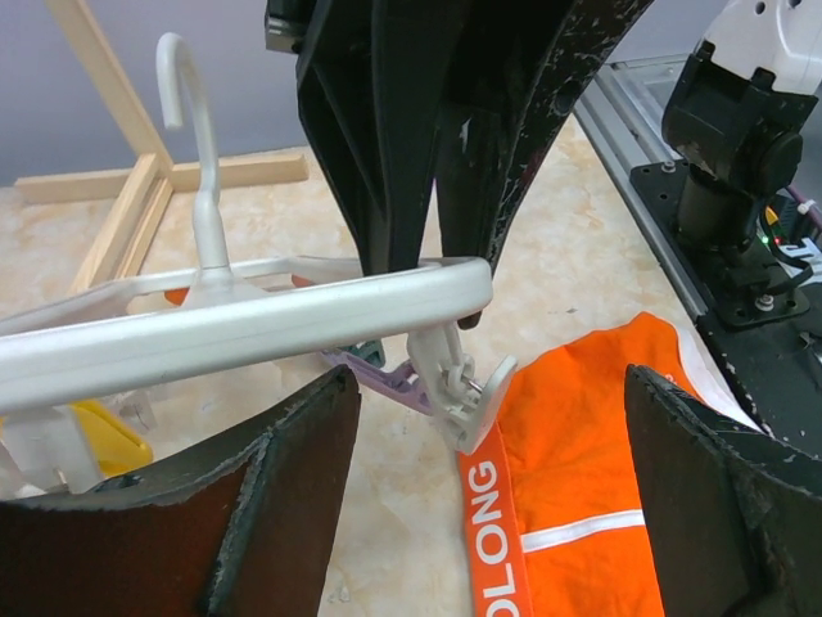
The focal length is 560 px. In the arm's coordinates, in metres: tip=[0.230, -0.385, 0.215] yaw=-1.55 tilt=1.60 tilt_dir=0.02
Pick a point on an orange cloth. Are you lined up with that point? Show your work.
Orange cloth: pixel (561, 562)
Where the gripper would land, going straight down: (489, 380)
Offset right in the image ~ 0.018 m
Offset up in the image ~ 0.012 m (as if seen from straight overhead; perspective puts the point's pixel below the landing spot)
Image right, in the arm's axes = (cos(yaw), sin(yaw)) = (cos(-1.55), sin(-1.55)) = (0.021, -1.000)
Image up, in the arm's axes = (-sin(yaw), cos(yaw)) = (1.000, 0.021)
Move = offset right * image right + offset up * image up = 0.018 * (0.021, -1.000) + 0.012 * (1.000, 0.021) = (0.012, -0.018) m
New position = tip + move = (0.230, -0.385) + (0.012, -0.018) = (0.242, -0.403) m
Distance to move = sqrt(0.012**2 + (-0.018)**2) = 0.022 m
Lined up (within 0.02 m)? 0.022 >= 0.02, so no
